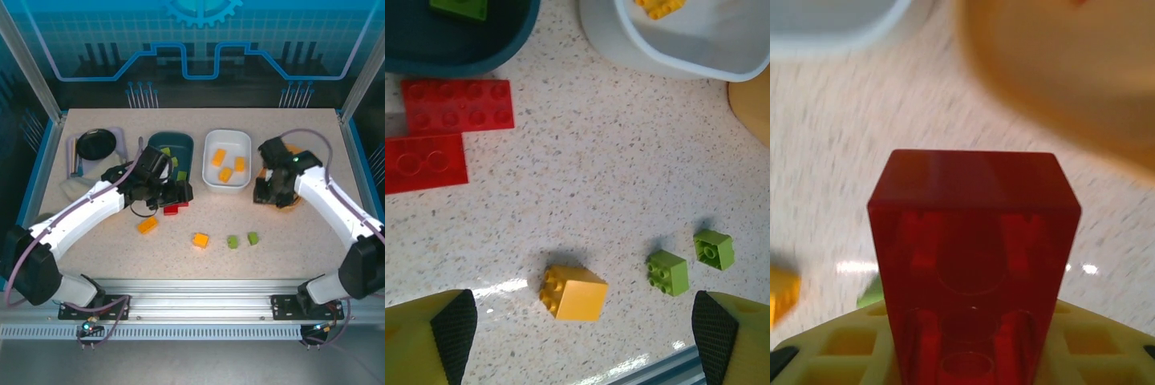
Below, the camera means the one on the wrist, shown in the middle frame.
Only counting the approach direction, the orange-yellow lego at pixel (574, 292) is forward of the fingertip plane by 11 cm.
